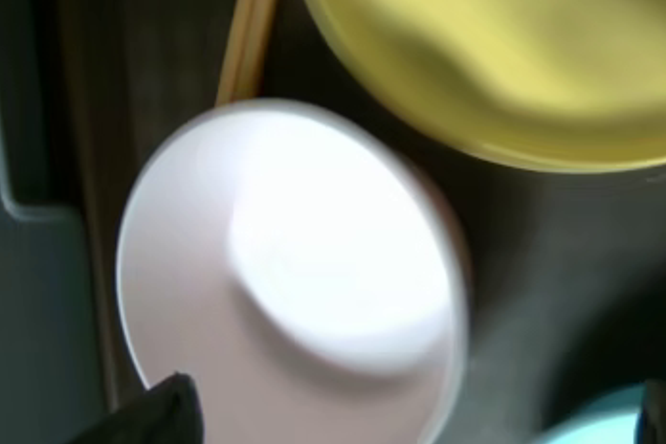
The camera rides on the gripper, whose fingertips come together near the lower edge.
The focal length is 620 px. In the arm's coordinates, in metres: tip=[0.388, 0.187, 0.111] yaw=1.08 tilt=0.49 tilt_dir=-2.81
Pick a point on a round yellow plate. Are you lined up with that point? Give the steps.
Round yellow plate: at (410, 79)
Going straight down, the gripper lands at: (542, 278)
Error right in the picture: about -0.041 m
Error up in the picture: about 0.064 m
Picture right, in the arm's axes = (cos(yaw), sin(yaw)) = (cos(1.08), sin(1.08)) = (0.471, 0.882)
Picture up, in the arm's axes = (-sin(yaw), cos(yaw)) = (-0.882, 0.471)
Move = error right * picture right + error up * picture up = -0.041 * (0.471, 0.882) + 0.064 * (-0.882, 0.471) = (-0.076, -0.006) m
Goal = tip + move = (0.388, 0.187) + (-0.076, -0.006) = (0.312, 0.181) m
Distance to move = sqrt((-0.076)^2 + (-0.006)^2) = 0.076 m
Lined up (within 0.02 m)? 0.076 >= 0.02, so no
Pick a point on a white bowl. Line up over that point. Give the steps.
White bowl: at (291, 276)
Going straight down, the gripper lands at: (542, 278)
Error right in the picture: about -0.093 m
Error up in the picture: about -0.007 m
Picture right, in the arm's axes = (cos(yaw), sin(yaw)) = (cos(1.08), sin(1.08)) = (0.471, 0.882)
Picture up, in the arm's axes = (-sin(yaw), cos(yaw)) = (-0.882, 0.471)
Move = error right * picture right + error up * picture up = -0.093 * (0.471, 0.882) + (-0.007) * (-0.882, 0.471) = (-0.038, -0.085) m
Goal = tip + move = (0.388, 0.187) + (-0.038, -0.085) = (0.350, 0.102) m
Distance to move = sqrt((-0.038)^2 + (-0.085)^2) = 0.093 m
Already lined up (within 0.02 m)? 0.093 >= 0.02, so no
